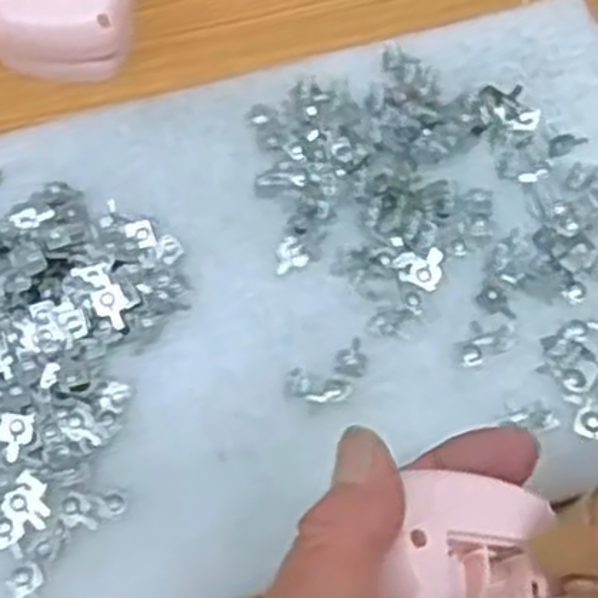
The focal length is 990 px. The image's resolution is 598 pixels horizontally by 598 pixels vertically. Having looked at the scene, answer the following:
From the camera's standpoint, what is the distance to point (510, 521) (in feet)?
0.83

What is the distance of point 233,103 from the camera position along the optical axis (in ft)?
1.24

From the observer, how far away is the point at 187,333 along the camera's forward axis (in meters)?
0.34

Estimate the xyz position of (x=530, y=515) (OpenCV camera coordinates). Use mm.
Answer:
(57, 54, 256)

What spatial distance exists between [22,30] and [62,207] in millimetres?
75

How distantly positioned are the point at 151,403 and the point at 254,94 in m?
0.13

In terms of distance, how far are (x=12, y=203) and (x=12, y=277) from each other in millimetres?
37

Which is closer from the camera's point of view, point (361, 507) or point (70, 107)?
point (361, 507)

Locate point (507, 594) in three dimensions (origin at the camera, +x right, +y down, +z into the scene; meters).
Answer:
(0.052, 0.074, 0.258)

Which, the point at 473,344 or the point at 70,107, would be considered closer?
the point at 473,344

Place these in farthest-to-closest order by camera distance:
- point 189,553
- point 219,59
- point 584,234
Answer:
point 219,59, point 584,234, point 189,553

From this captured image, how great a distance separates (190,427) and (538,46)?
0.667 ft

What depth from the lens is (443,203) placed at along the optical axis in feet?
1.16

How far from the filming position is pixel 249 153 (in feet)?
1.21

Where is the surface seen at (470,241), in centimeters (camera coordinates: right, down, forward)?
(6.0, -2.0, 35.0)

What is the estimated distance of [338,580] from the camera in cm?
21.8

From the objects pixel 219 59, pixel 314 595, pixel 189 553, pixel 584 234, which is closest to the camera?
pixel 314 595

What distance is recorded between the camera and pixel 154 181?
0.36m

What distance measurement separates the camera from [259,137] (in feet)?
1.22

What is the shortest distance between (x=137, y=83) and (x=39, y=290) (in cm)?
10.1

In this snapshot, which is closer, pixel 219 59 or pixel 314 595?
pixel 314 595

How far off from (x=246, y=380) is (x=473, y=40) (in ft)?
0.55

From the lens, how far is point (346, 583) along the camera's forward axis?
21.9 centimetres
